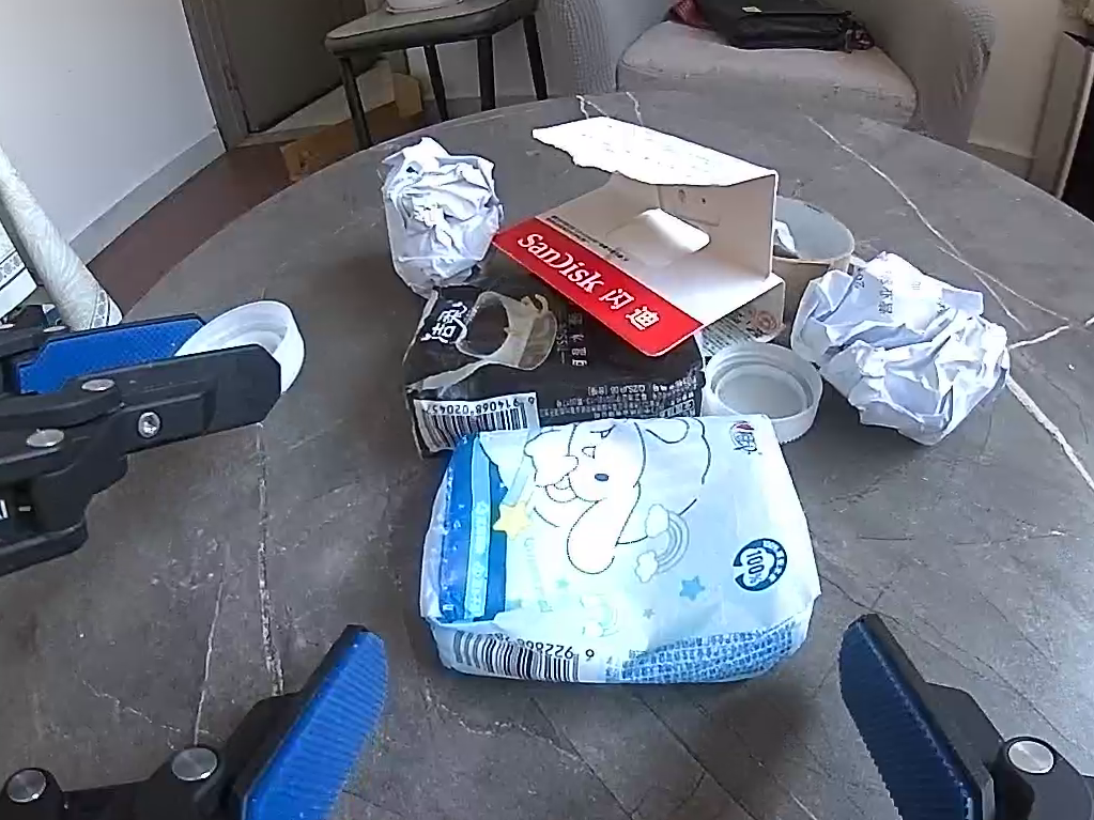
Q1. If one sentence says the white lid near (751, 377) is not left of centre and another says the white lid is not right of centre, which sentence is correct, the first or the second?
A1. the first

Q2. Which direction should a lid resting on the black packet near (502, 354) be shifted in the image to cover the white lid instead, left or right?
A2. right

